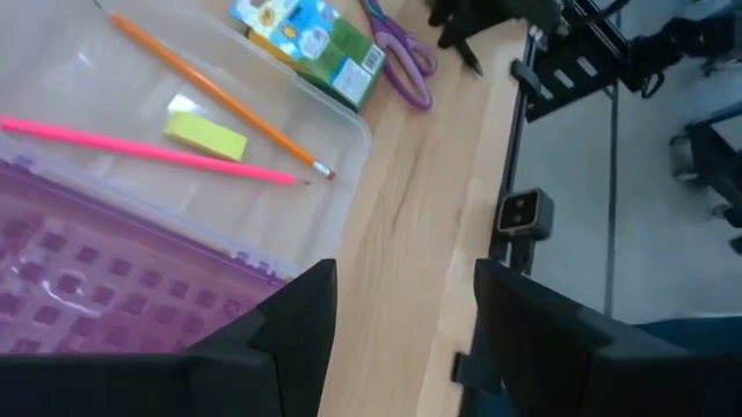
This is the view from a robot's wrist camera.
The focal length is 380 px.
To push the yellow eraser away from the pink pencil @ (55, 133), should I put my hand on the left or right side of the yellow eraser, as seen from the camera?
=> left
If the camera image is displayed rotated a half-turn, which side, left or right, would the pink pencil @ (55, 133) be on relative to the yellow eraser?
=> right
